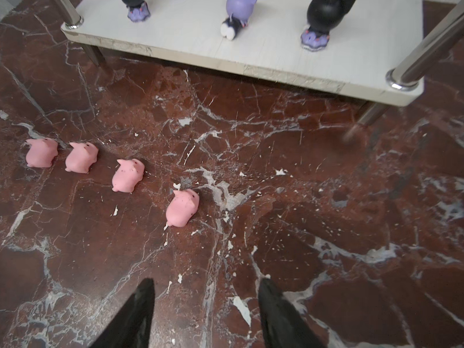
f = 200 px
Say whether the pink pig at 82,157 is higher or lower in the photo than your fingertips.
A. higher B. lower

A

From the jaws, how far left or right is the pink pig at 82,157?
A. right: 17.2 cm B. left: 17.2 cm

B

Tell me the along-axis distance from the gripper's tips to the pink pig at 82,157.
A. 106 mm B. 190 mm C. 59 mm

B

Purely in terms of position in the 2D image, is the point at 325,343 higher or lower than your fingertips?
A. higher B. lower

B

